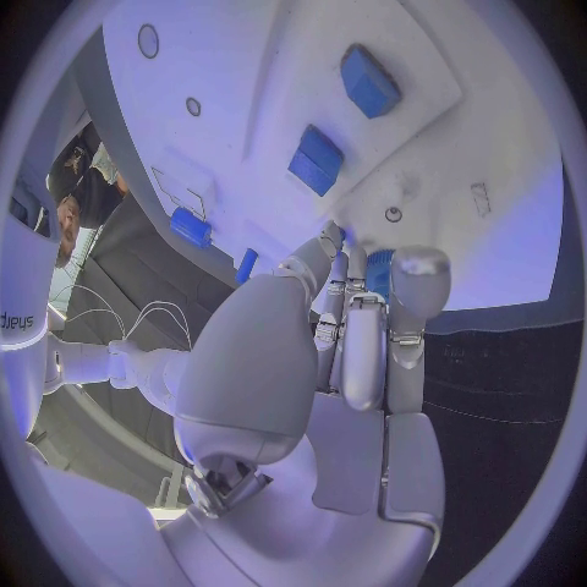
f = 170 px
distance the spot at (x=283, y=114) and the spot at (x=387, y=252)
Measure in metres. Just the number.
=> 0.110
distance the spot at (x=335, y=193) and the spot at (x=229, y=118)
Measure in metres. Just the number.
=> 0.077
distance the spot at (x=285, y=215) and the spot at (x=272, y=213)
Measure in metres. Just the number.
=> 0.015
Camera-to-spot at (x=272, y=213) range (metres)? Just the number.
=> 0.145
Does the gap between the lens and the spot at (x=335, y=193) exceed 0.06 m?
=> yes
